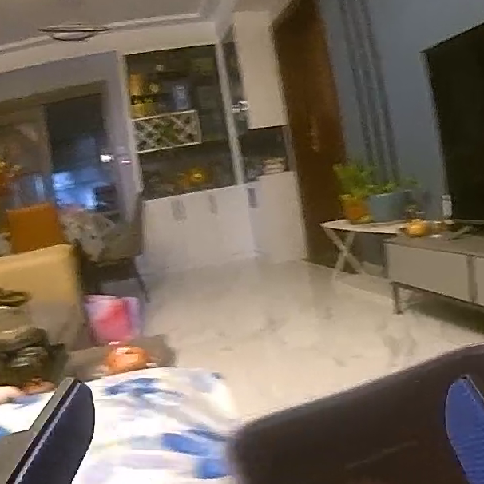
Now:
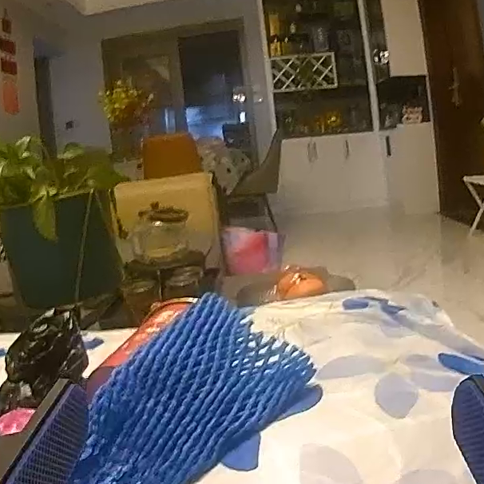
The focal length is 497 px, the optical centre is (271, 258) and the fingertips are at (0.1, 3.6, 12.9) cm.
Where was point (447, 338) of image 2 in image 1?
[189, 415]
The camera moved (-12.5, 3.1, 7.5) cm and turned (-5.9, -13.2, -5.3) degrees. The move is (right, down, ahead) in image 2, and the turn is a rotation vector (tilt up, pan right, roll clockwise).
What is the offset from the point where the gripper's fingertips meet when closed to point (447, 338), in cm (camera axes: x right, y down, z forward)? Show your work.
Same point in image 1: (189, 415)
Lens distortion: too large to triangulate
Estimated depth ≈ 35.5 cm
Right of the camera ≈ 13.3 cm
Down from the camera ≈ 6.1 cm
From the fingertips = (right, down, depth) − fingertips = (13.3, 6.1, 35.5) − (0.1, 3.6, 12.9) = (13.2, 2.5, 22.6) cm
Would closing now pinch that exact spot? no
